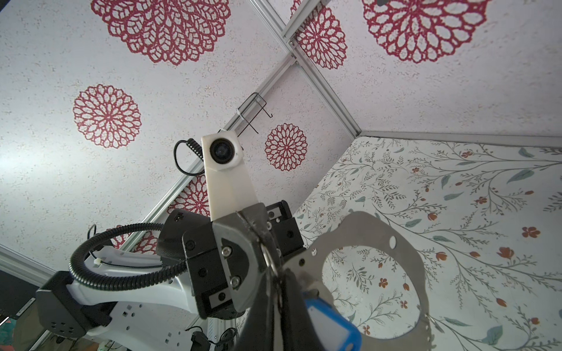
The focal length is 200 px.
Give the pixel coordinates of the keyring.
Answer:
(374,230)

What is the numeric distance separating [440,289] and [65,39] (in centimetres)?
97.7

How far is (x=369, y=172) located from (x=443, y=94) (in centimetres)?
23.8

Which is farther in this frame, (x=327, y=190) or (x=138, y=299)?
(x=327, y=190)

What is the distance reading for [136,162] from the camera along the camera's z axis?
62.0 centimetres

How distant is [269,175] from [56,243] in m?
0.689

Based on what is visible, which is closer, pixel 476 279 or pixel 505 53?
pixel 476 279

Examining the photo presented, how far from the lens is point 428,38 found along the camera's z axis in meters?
0.369

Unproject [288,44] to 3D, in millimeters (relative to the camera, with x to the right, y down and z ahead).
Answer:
(30, -399, 663)

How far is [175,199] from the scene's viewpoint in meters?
0.673

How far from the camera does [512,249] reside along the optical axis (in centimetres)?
27.2

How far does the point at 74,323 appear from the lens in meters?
0.288

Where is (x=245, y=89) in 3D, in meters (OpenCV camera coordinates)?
(-0.117, -0.258, 0.671)

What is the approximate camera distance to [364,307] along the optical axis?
361 mm

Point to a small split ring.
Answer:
[268,258]

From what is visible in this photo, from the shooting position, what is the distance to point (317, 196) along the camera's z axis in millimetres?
691

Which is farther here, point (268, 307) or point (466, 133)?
point (466, 133)

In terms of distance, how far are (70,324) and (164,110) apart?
511 millimetres

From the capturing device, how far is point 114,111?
22.78 inches
